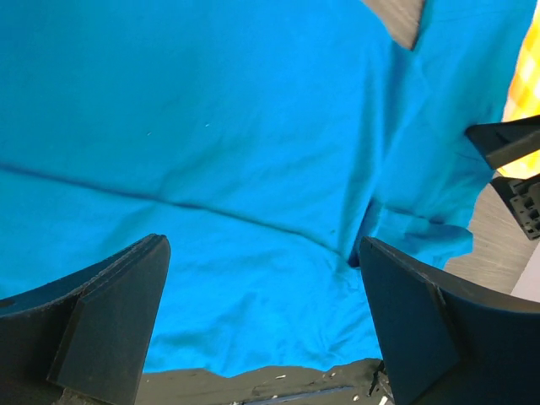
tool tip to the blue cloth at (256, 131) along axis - 11 centimeters.
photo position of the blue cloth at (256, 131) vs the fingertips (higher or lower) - Higher.
